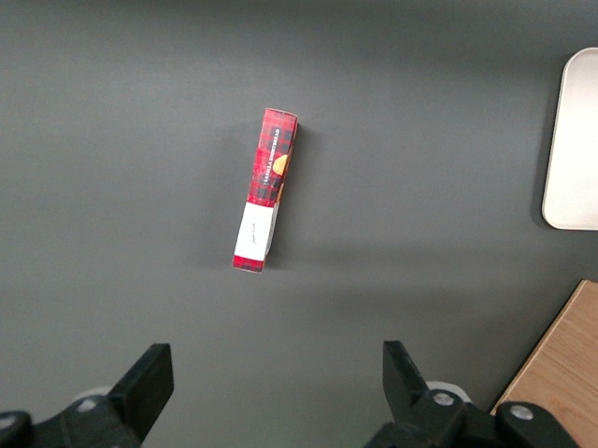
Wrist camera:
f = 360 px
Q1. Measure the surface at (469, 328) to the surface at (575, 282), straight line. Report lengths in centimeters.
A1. Looks like 18.2 cm.

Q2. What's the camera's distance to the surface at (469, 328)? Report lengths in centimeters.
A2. Looks like 59.4 cm.

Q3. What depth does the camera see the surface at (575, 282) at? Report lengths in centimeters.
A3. The surface at (575, 282) sits about 57.9 cm away.

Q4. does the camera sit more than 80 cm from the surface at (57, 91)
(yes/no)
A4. No

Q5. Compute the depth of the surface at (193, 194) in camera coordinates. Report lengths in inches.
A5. 21.5 in.

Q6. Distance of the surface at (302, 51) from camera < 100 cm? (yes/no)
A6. Yes

